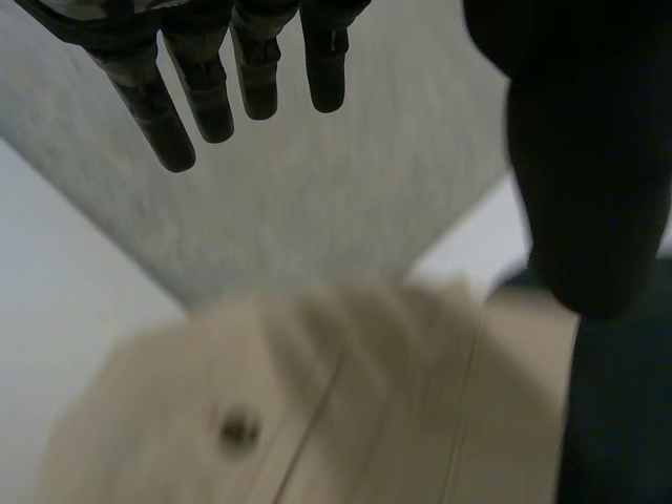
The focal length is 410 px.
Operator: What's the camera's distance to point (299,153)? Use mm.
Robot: 541 mm, roughly.
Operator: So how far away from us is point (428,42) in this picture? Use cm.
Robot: 54.7 cm from the camera.
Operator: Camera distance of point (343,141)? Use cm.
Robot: It's about 54.8 cm away.
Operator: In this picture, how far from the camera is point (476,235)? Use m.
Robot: It's roughly 0.516 m from the lens.
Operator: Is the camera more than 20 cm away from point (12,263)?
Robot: yes
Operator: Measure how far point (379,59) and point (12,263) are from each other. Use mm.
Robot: ~479 mm
